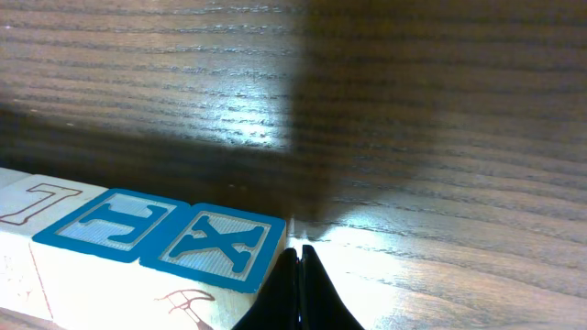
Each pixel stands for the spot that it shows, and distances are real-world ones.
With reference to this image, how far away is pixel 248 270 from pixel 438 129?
0.210ft

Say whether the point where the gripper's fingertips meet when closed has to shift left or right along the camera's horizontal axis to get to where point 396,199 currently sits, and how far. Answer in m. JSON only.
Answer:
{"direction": "right", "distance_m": 0.033}

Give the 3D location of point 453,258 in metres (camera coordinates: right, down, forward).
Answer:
(0.053, 0.031, 0.097)

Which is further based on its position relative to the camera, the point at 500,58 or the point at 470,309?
the point at 470,309

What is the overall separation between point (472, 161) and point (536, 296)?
5.6 centimetres

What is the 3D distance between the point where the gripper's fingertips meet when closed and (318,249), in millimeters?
15

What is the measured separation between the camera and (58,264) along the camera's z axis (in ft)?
0.277

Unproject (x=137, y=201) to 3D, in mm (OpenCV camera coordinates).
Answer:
(-52, 13, 101)

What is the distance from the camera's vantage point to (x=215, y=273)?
78mm

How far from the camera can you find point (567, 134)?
0.244 ft

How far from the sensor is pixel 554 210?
83mm

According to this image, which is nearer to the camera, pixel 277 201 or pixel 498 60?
pixel 498 60

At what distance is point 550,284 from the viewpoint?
3.69 inches

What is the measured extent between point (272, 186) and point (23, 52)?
9.1 cm

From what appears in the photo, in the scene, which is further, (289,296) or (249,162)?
(249,162)

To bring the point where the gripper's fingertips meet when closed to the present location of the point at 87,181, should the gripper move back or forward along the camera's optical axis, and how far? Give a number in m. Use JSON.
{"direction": "forward", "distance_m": 0.019}

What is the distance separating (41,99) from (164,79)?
49mm

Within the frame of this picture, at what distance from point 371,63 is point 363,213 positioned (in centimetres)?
4.6

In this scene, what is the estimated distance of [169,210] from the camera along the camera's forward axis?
0.098m

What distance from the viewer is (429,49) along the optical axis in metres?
0.072

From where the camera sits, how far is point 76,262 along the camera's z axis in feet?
0.271

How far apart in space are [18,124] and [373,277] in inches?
5.54

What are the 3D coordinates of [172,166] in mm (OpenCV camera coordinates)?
(-41, 1, 102)

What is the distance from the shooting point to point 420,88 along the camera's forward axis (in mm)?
76

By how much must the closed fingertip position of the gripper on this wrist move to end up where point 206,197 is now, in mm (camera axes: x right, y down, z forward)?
(-29, -23, 10)
